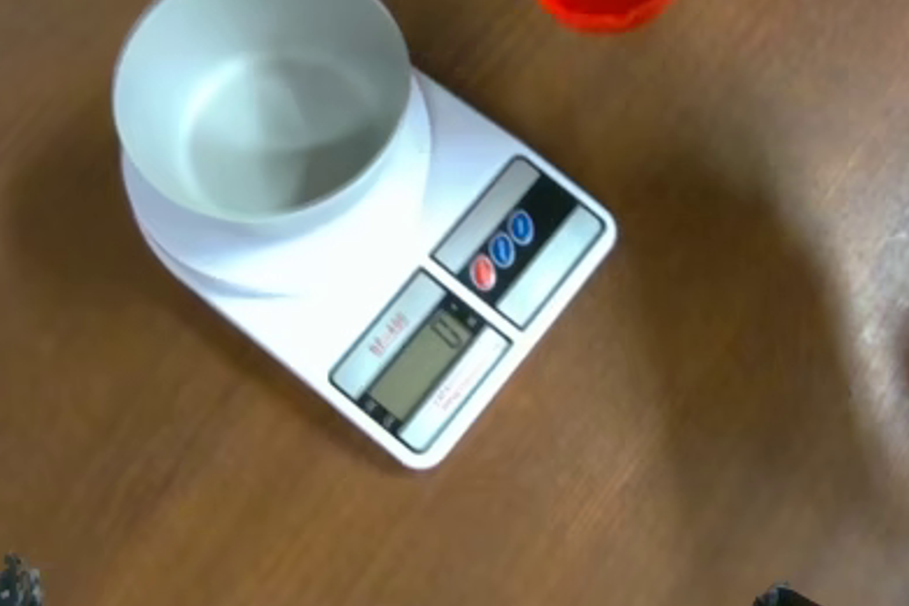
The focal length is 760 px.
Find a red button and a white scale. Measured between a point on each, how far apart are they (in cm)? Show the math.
Red button: at (482, 272), depth: about 34.8 cm
White scale: at (405, 300), depth: about 34.3 cm
Offset across the image: about 3.8 cm
Depth offset = 34.8 - 34.3 = 0.5 cm
Straight-line distance = sqrt(offset across the image^2 + depth offset^2) = sqrt(3.8^2 + 0.5^2) = 3.8 cm
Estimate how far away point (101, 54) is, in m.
0.407
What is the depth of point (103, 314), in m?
0.370
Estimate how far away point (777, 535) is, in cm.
33.3
